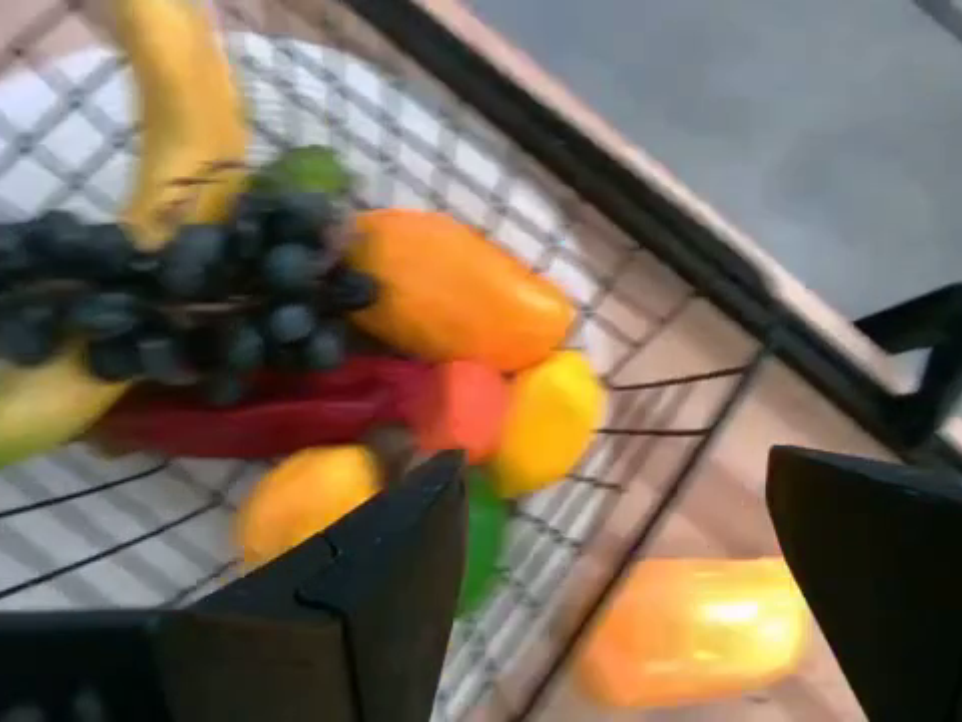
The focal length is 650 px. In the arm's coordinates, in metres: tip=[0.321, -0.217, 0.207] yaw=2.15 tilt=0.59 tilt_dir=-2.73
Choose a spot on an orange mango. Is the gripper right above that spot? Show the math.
Orange mango: pixel (459, 291)
Going straight down, the gripper lands at: (534, 496)
Gap right in the image ≈ -0.036 m
Gap up in the image ≈ 0.083 m
Image right, in the arm's axes = (cos(yaw), sin(yaw)) = (cos(2.15), sin(2.15)) = (-0.547, 0.837)
Image up, in the arm's axes = (-sin(yaw), cos(yaw)) = (-0.837, -0.547)
Move = gap right × image right + gap up × image up = -0.036 × (-0.547, 0.837) + 0.083 × (-0.837, -0.547) = (-0.050, -0.076) m
Target = tip + move = (0.321, -0.217) + (-0.050, -0.076) = (0.271, -0.293) m
Length of the move = √((-0.050)² + (-0.076)²) = 0.091 m
Lined up (within 0.02 m)? 0.091 ≥ 0.02, so no
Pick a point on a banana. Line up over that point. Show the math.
Banana: pixel (179, 91)
Going straight down, the gripper lands at: (534, 496)
Gap right in the image ≈ -0.147 m
Gap up in the image ≈ 0.153 m
Image right, in the arm's axes = (cos(yaw), sin(yaw)) = (cos(2.15), sin(2.15)) = (-0.547, 0.837)
Image up, in the arm's axes = (-sin(yaw), cos(yaw)) = (-0.837, -0.547)
Move = gap right × image right + gap up × image up = -0.147 × (-0.547, 0.837) + 0.153 × (-0.837, -0.547) = (-0.048, -0.207) m
Target = tip + move = (0.321, -0.217) + (-0.048, -0.207) = (0.273, -0.424) m
Length of the move = √((-0.048)² + (-0.207)²) = 0.212 m
Lined up to begin with (within 0.02 m)? 0.212 ≥ 0.02, so no
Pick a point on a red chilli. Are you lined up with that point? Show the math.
Red chilli: pixel (269, 410)
Going straight down, the gripper lands at: (534, 496)
Gap right in the image ≈ -0.113 m
Gap up in the image ≈ 0.033 m
Image right, in the arm's axes = (cos(yaw), sin(yaw)) = (cos(2.15), sin(2.15)) = (-0.547, 0.837)
Image up, in the arm's axes = (-sin(yaw), cos(yaw)) = (-0.837, -0.547)
Move = gap right × image right + gap up × image up = -0.113 × (-0.547, 0.837) + 0.033 × (-0.837, -0.547) = (0.034, -0.113) m
Target = tip + move = (0.321, -0.217) + (0.034, -0.113) = (0.355, -0.330) m
Length of the move = √(0.034² + (-0.113)²) = 0.118 m
Lined up (within 0.02 m)? 0.118 ≥ 0.02, so no
